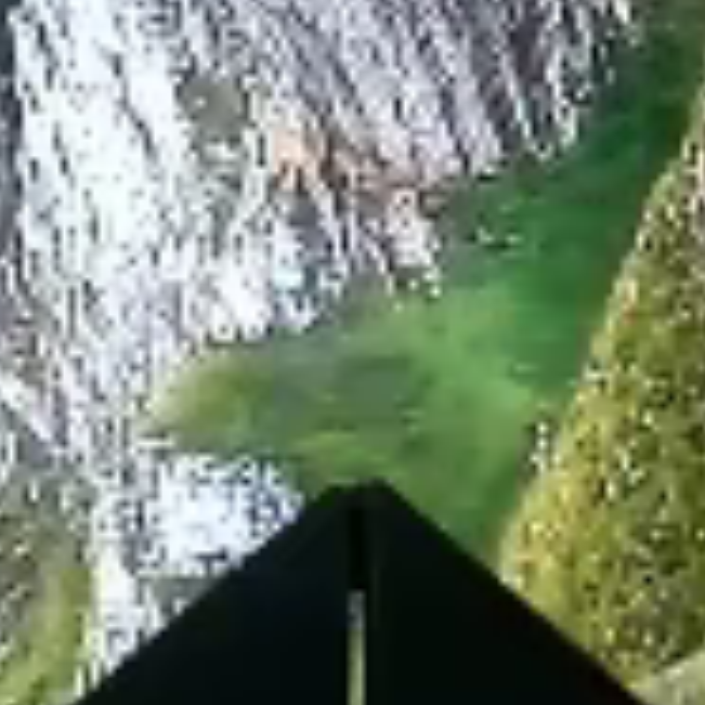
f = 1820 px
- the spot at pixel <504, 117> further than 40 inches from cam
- No.
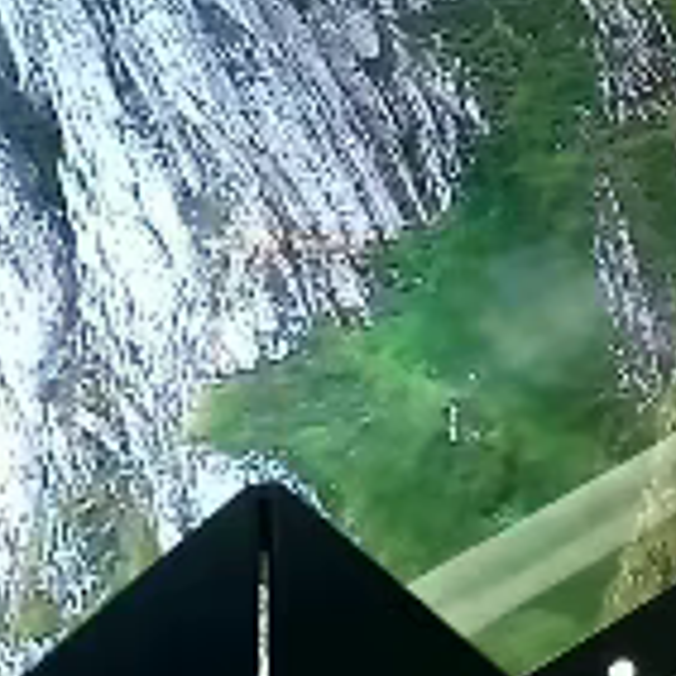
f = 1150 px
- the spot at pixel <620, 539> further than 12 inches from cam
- Yes.
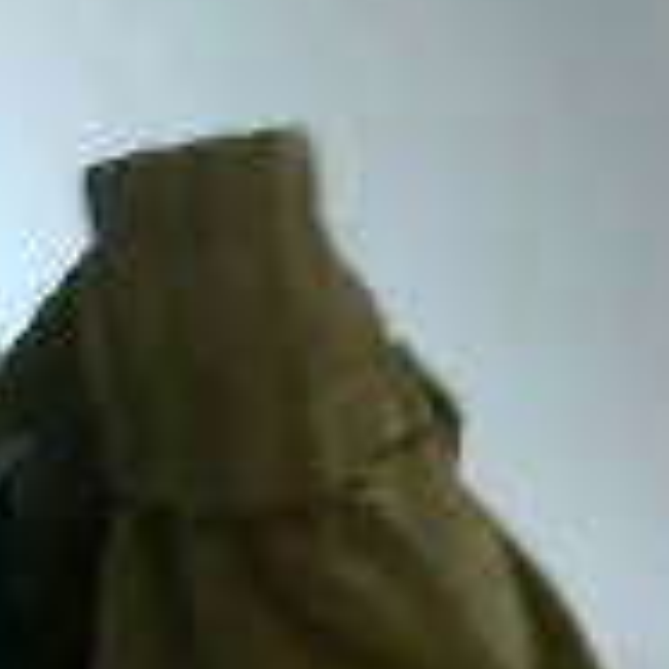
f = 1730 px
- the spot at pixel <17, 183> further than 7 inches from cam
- Yes.
